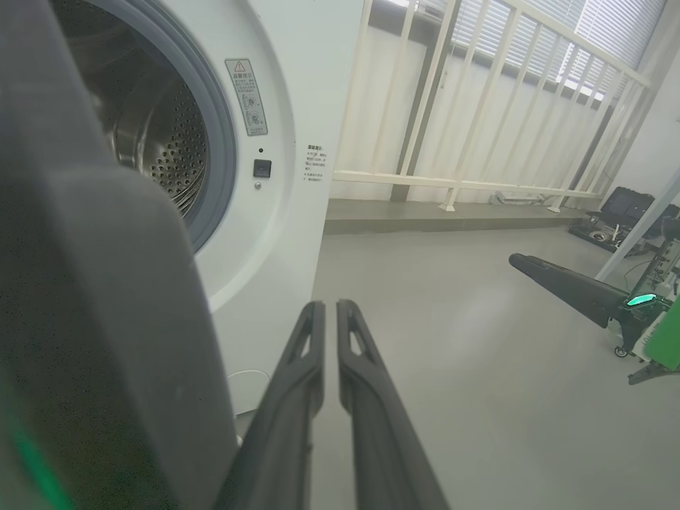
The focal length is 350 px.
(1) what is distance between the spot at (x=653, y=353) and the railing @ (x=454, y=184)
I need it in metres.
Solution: About 1.726 metres
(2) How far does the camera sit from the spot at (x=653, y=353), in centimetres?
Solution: About 21.1 centimetres
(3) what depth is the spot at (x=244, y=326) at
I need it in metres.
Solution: About 0.525 metres
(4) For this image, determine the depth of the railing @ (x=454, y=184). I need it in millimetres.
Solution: About 1836 millimetres
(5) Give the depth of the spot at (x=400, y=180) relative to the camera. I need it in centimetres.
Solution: About 170.5 centimetres
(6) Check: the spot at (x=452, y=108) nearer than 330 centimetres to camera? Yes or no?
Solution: Yes
